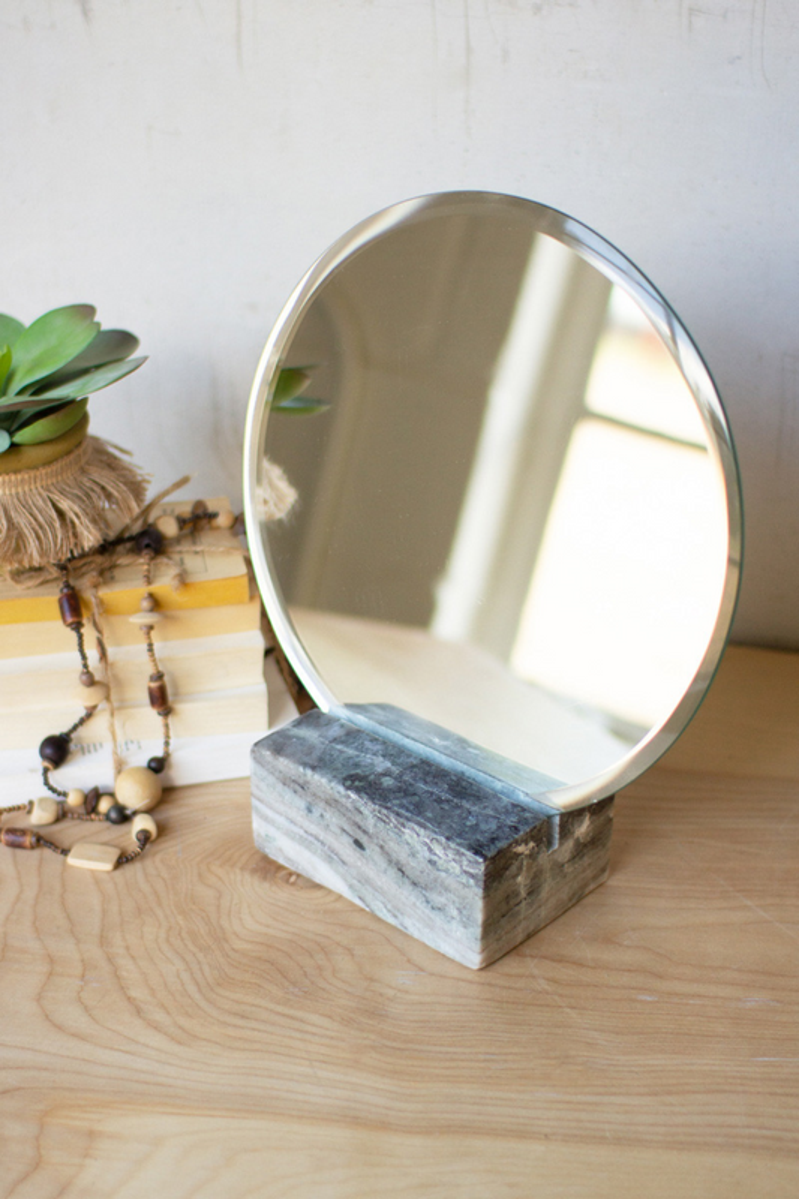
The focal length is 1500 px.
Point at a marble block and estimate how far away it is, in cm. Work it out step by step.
Position in the image: (420, 838)
Edge pixels: (252, 772), (582, 895)
Size in pixels = sqrt((582 - 252)^2 + (895 - 772)^2) = 352 px
True size ≈ 14.1 cm
Distance from the camera = focal length * true size / size in pixels = 1500 * 14.1 / 352 = 60.1 cm
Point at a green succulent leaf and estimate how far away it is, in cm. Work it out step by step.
Position in the image: (90, 381)
Edge pixels: (32, 399), (146, 360)
Size in pixels = sqrt((146 - 32)^2 + (399 - 360)^2) = 120 px
True size ≈ 5.1 cm
Distance from the camera = focal length * true size / size in pixels = 1500 * 5.1 / 120 = 63.7 cm
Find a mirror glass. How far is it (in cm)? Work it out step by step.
Position in the image: (498, 489)
Edge pixels: (395, 206), (610, 790)
Size in pixels = sqrt((610 - 395)^2 + (790 - 206)^2) = 622 px
True size ≈ 24.2 cm
Distance from the camera = focal length * true size / size in pixels = 1500 * 24.2 / 622 = 58.4 cm
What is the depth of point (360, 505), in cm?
62.8
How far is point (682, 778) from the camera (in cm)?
69.5
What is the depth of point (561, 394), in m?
0.56
